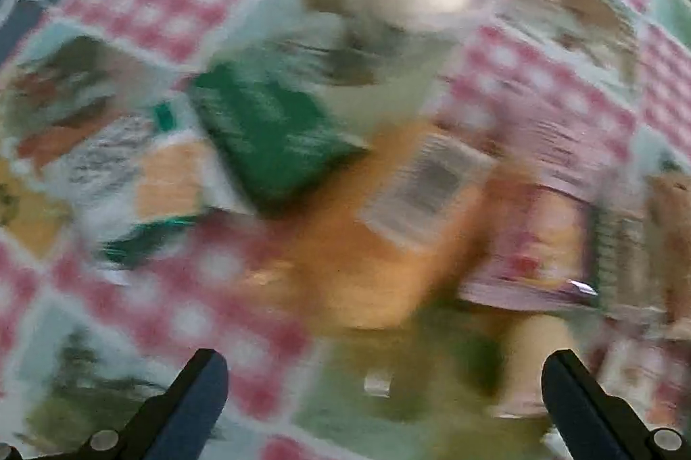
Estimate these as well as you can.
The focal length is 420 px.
Would a person facing the camera see the barcode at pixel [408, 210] to the left of the green packet at pixel [276, 136]?
Answer:
yes
If the barcode were in the middle of the frame, which direction, right or left, would the camera turn to put the green packet at pixel [276, 136] there instead?
Answer:
left
In image coordinates where y increases downward, which object has the bigger y value: the barcode or the green packet at pixel [276, 136]?
Answer:
the barcode
Suppose the photo is turned upside down. Does the barcode end up nearer the bottom than the green packet at pixel [276, 136]?
Answer:
no
